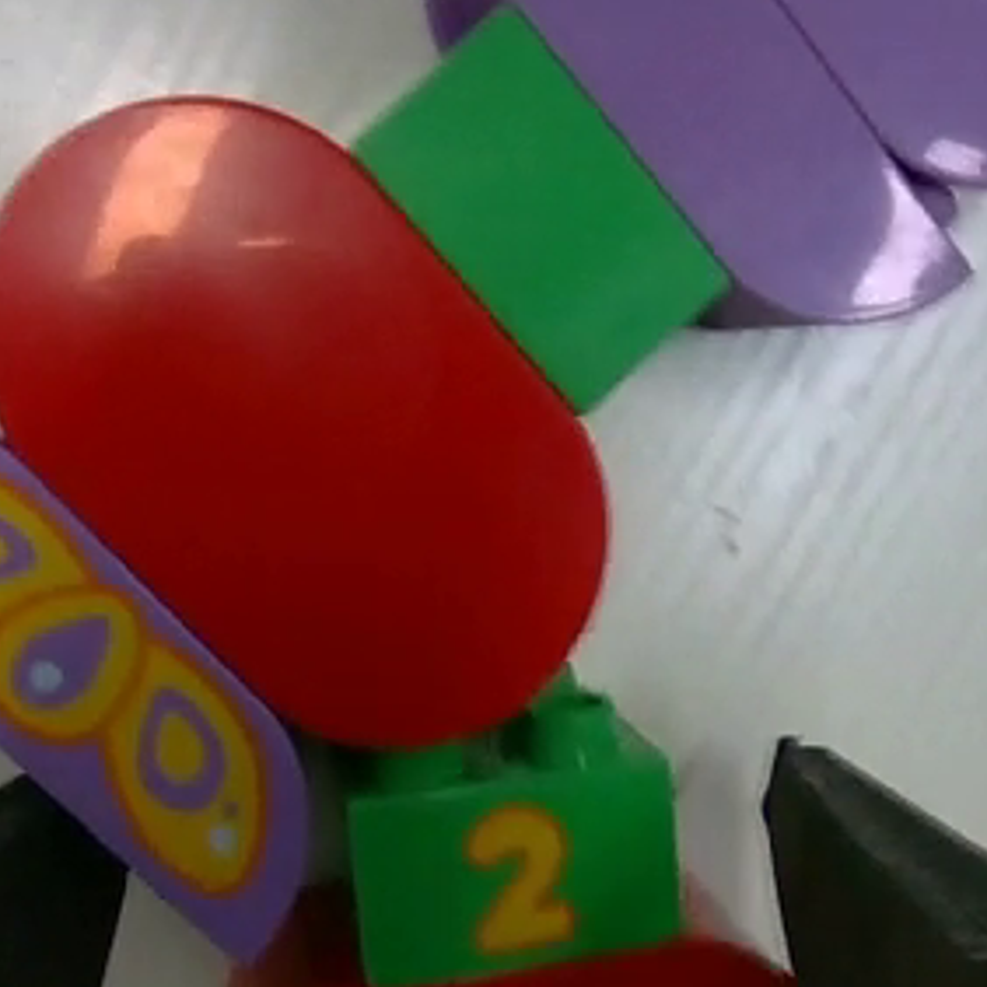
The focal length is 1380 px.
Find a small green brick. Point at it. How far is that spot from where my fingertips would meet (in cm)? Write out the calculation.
Where the fingertips would meet: at (441, 778), depth ≈ 14.9 cm
Small green brick: at (509, 169), depth ≈ 11.9 cm
Ahead = object depth − fingertip depth = 11.9 − 14.9 = -3.0 cm
Right of the fingertips ≈ 0.7 cm
Down from the fingertips ≈ -5.6 cm
Total distance = √(ahead² + right² + down²) = √((-3.0)² + 0.7² + (-5.6)²) = 6.4 cm
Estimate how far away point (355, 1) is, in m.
0.143
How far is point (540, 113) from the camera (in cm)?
11.8
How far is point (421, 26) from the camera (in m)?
0.145
